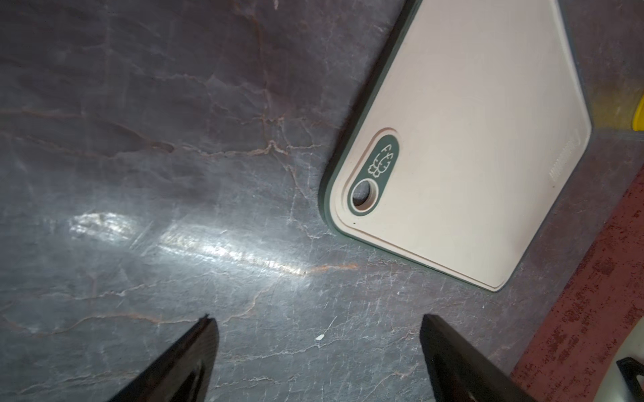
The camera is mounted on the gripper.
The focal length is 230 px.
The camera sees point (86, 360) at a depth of 14 cm.
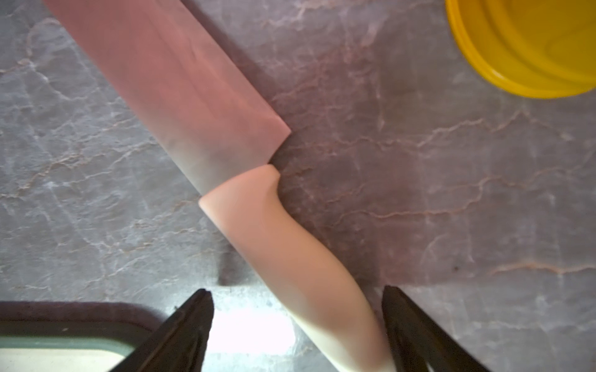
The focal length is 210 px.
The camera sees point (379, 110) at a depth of 9 cm.
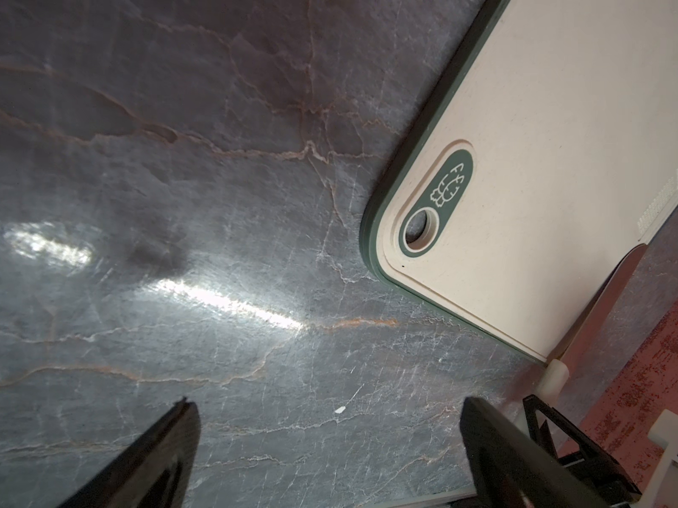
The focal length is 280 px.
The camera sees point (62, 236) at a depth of 10 cm.
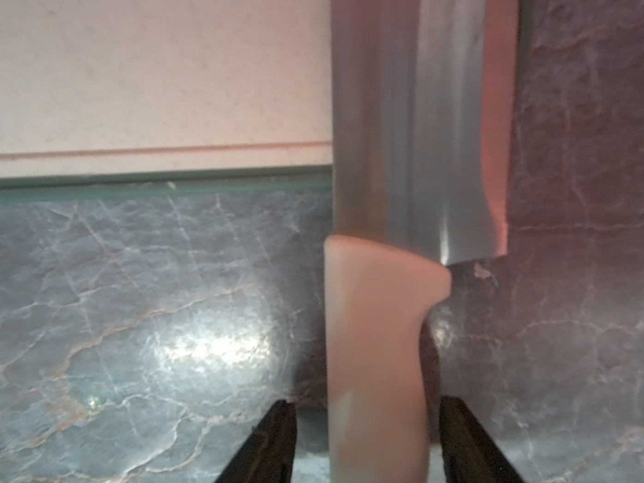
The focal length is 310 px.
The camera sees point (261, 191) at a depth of 9 cm.
